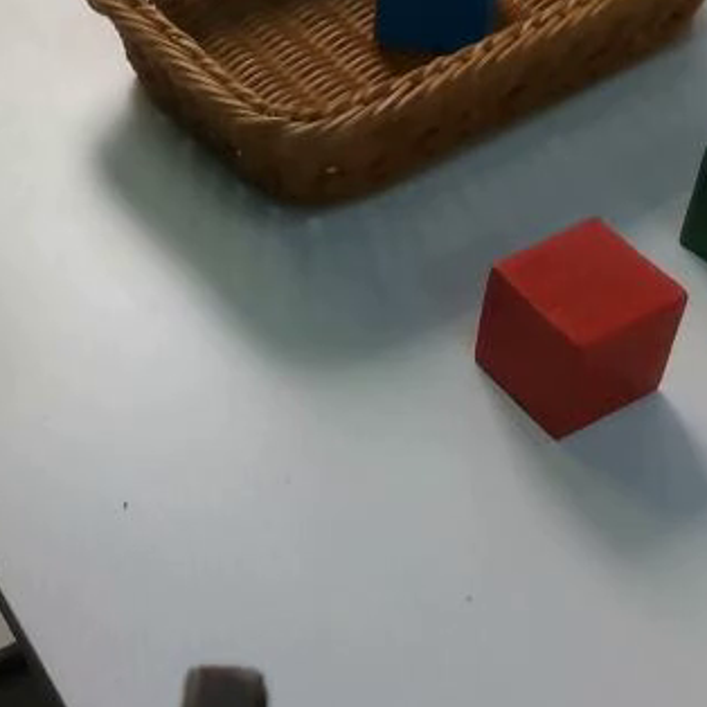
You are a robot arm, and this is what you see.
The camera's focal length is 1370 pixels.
Compute the depth of the red cube located at [582, 314] in camera coordinates. Roughly is fine. 19 in
For my lab report, what is the width of the red cube located at [582, 314]? Roughly is fine. 3 in
